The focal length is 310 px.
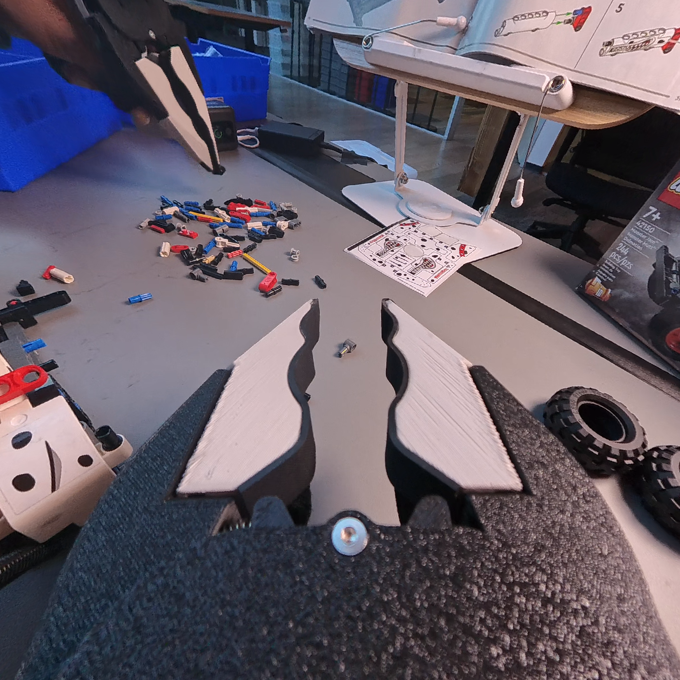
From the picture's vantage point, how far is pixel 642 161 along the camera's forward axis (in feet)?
4.78

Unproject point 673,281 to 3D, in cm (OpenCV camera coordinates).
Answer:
(28.3, -5.0, 25.2)

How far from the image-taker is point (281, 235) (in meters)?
0.35

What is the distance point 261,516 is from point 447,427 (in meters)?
0.04

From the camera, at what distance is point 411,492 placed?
7.3 centimetres

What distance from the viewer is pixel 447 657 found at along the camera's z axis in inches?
1.58

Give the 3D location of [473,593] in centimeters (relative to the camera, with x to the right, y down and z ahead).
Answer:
(2.0, 3.7, 4.5)

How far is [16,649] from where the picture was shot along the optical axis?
124 mm

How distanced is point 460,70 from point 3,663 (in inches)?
17.88

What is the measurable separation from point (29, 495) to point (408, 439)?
11.2 centimetres

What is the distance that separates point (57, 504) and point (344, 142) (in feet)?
5.46

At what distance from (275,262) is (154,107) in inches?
6.80

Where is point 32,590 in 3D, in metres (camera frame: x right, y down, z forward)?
(-0.125, 0.102, 0.135)

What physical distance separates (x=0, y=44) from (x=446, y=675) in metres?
0.48

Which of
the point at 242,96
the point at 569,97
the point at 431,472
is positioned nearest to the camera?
the point at 431,472

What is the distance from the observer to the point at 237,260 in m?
0.31

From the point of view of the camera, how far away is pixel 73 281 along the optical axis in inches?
10.50

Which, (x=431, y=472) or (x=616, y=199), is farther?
(x=616, y=199)

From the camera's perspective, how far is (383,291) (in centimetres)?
30.0

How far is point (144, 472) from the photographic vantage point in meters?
0.07

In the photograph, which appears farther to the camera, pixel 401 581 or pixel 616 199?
pixel 616 199

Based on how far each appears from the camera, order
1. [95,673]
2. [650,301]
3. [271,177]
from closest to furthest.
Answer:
[95,673]
[650,301]
[271,177]

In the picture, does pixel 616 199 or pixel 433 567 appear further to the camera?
pixel 616 199
